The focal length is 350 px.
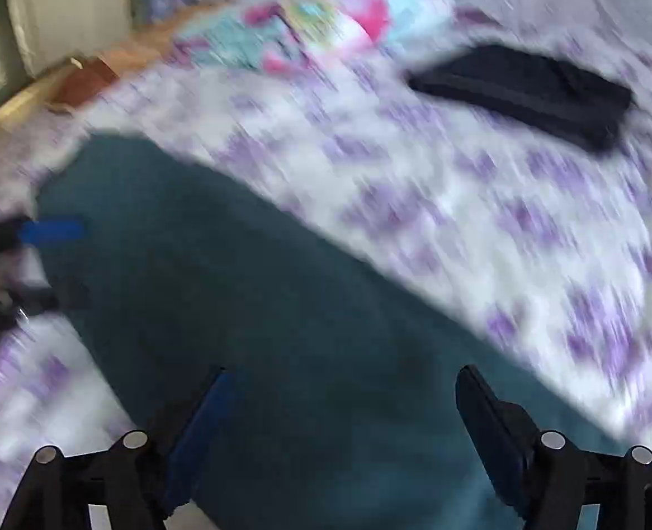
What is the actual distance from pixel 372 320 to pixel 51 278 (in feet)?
0.745

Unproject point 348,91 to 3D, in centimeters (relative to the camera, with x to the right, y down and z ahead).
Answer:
(2.3, -19.8, 35.7)

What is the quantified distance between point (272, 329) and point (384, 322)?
5.0 centimetres

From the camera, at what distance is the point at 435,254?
7.28 inches

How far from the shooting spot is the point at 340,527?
0.096 m

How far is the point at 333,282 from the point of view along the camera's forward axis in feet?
0.537

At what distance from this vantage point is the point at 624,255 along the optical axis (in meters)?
0.171

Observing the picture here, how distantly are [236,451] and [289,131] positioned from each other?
27.4cm

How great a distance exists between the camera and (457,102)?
330 millimetres

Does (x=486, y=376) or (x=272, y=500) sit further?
(x=486, y=376)

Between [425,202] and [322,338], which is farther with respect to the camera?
[425,202]

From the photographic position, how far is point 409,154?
0.860ft

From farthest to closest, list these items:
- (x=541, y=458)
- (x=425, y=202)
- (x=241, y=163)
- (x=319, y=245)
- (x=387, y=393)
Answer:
(x=241, y=163), (x=425, y=202), (x=319, y=245), (x=387, y=393), (x=541, y=458)

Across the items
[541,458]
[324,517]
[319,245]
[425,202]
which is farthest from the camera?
[425,202]

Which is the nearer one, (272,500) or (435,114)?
(272,500)

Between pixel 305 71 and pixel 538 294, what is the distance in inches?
14.64

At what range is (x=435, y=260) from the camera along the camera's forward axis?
183mm

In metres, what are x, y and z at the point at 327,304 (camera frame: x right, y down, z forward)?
(0.001, 0.018, 0.157)

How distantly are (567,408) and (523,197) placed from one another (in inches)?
5.97

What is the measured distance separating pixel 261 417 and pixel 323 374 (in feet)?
0.101

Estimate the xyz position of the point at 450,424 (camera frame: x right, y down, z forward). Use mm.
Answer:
(47, 60, 114)

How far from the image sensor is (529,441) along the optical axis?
0.064 meters

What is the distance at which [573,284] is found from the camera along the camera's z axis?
6.28 inches
